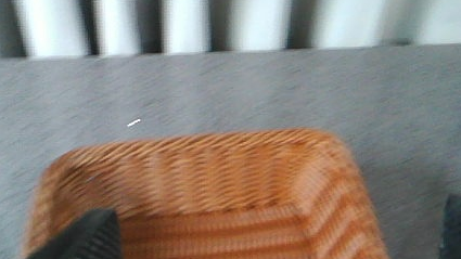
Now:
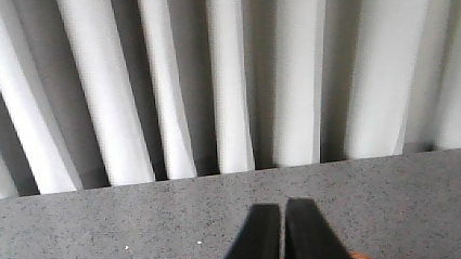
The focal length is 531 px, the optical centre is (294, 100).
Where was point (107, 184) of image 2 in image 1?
[27, 56]
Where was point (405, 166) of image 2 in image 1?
[377, 58]
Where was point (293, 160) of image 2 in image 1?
[251, 46]
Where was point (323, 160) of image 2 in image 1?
[286, 47]
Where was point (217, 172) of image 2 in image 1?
[161, 52]
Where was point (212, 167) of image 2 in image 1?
[157, 46]
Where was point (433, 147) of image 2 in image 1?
[409, 42]
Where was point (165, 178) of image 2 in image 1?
[98, 54]
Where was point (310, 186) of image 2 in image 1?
[269, 73]
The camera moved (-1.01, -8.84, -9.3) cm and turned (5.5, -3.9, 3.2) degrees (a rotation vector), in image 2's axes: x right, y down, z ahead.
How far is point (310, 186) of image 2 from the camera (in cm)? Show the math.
Same point in image 1: (269, 73)
Lens distortion: small
Without the rotation = (269, 73) rotated by (-5.5, 3.9, -3.2) degrees = (305, 124)
Disparity in y = 124 − 186 = -62 px
Pixels from centre = 124 − 100 = 24 px
Depth = (focal length × move down − pixels from centre × move ahead) ÷ disparity = (531 × (-8.84) − 24 × (-9.3)) ÷ (-62) = (-4694.04 − (-223.2)) ÷ (-62) = -4470.84 ÷ (-62) = 72.1 cm
